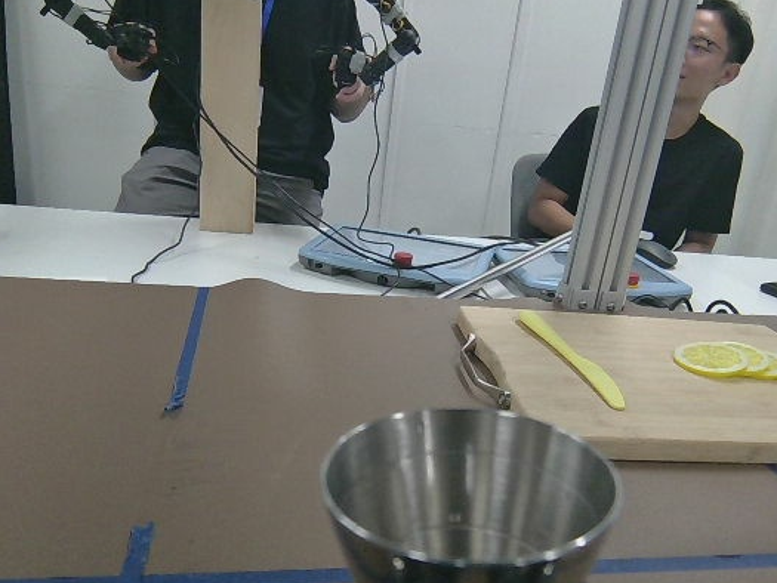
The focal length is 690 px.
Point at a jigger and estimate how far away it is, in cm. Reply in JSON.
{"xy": [471, 515], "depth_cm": 14.2}
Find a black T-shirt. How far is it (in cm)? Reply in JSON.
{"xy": [699, 164], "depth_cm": 178.8}
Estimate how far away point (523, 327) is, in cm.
61.0
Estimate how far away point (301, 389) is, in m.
0.497
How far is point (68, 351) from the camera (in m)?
0.510
